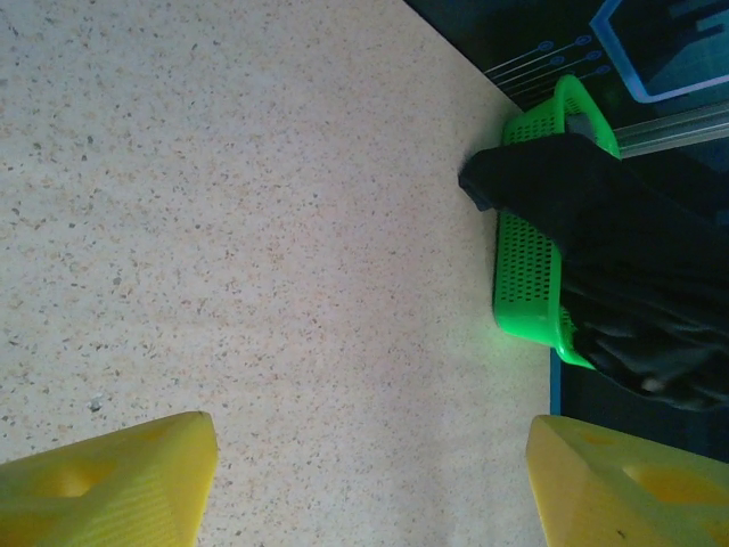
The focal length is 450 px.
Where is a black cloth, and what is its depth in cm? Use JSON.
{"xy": [644, 296], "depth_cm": 44.5}
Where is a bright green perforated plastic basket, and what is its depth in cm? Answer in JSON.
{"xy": [527, 310], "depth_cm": 53.2}
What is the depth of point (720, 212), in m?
0.648
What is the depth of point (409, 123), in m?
0.478
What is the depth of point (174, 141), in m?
0.292
